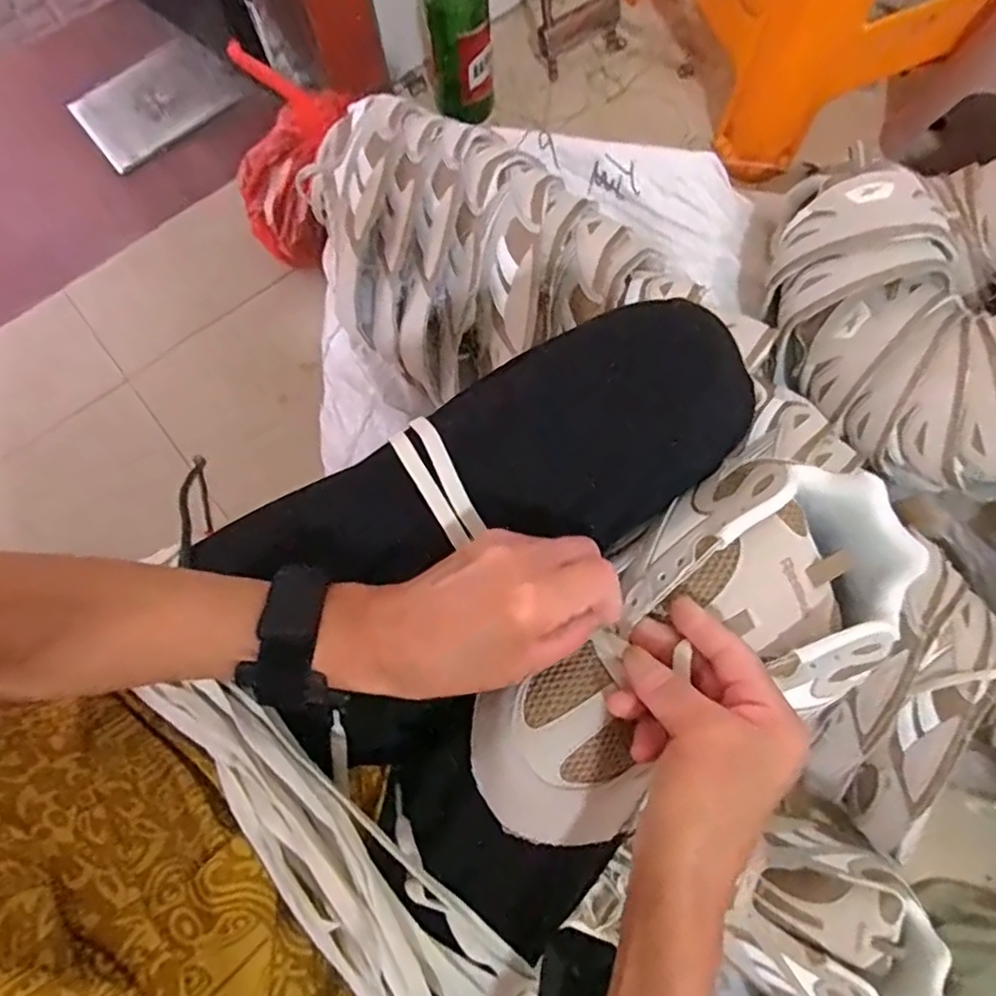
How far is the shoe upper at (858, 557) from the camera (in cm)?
32.2
